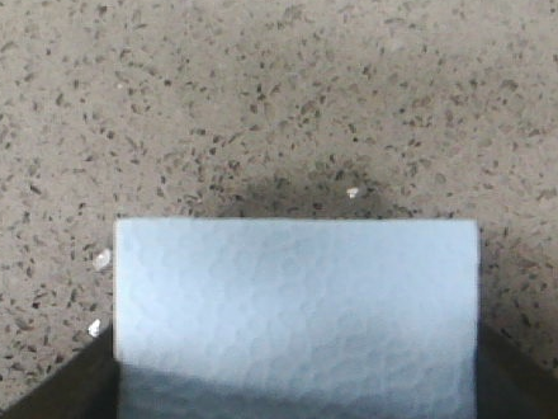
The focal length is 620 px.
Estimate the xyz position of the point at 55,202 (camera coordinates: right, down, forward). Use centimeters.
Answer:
(-5.8, -0.2, 16.5)

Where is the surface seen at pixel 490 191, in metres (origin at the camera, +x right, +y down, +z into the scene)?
(0.056, -0.005, 0.164)

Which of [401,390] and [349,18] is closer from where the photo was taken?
[401,390]

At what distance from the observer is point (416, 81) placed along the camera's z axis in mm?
169

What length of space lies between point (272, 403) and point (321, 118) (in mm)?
90

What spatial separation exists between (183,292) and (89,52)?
0.097 meters

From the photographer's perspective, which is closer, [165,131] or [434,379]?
[434,379]

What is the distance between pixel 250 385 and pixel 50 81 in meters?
0.111

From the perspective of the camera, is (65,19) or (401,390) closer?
(401,390)

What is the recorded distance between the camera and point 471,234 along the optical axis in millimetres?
101

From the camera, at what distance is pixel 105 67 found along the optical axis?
170 mm

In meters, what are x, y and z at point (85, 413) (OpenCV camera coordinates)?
(-0.026, 0.028, 0.085)

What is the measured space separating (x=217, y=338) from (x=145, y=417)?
16mm

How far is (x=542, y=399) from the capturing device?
83 millimetres

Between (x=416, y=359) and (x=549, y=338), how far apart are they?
77 millimetres

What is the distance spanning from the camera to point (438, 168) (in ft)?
0.542

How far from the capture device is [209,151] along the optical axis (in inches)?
6.56

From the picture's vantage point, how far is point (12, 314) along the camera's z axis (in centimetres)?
16.1

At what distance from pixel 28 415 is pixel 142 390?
0.067ft

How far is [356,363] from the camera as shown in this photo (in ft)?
0.321

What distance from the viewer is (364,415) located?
0.097 metres
